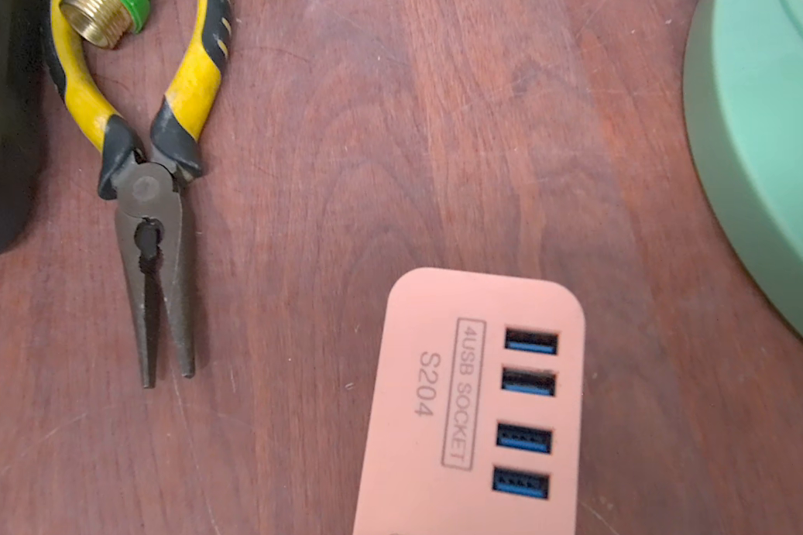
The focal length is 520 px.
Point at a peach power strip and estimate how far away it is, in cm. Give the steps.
Position in the image: (475, 412)
Edge pixels: (355, 518), (575, 530)
Span in pixels = sqrt((575 - 355)**2 + (530 - 518)**2) = 220 px
Actual span ~ 4.5 cm
Depth = focal length * actual span / span in pixels = 520 * 4.5 / 220 = 10.6 cm
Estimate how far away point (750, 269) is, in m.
0.16
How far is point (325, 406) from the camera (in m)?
0.16
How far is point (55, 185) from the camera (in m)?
0.20
